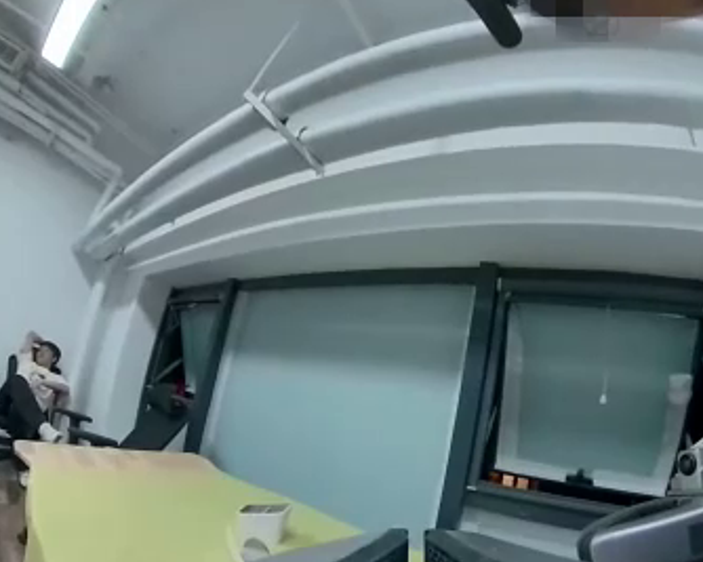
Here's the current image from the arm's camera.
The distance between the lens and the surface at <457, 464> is 95cm.
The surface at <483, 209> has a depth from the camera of 113cm.
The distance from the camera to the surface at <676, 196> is 78cm.
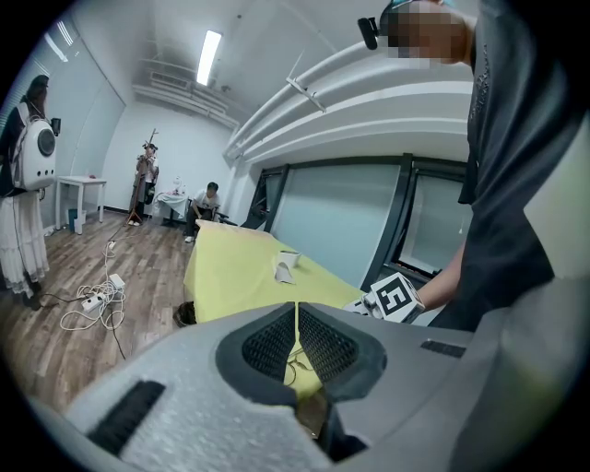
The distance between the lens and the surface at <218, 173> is 308cm.
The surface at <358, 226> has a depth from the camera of 126cm.
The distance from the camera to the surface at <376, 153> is 107cm.
